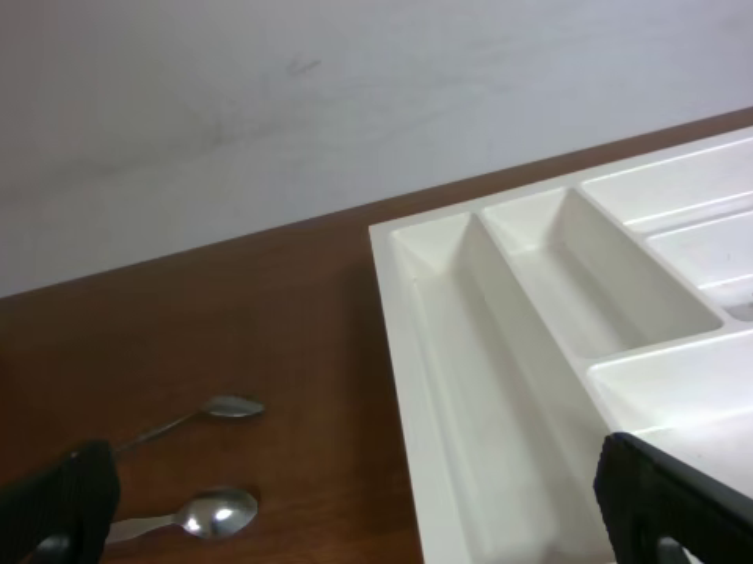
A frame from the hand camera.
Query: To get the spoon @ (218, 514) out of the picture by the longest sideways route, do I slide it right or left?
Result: right
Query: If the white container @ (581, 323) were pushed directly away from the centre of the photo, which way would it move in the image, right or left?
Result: right
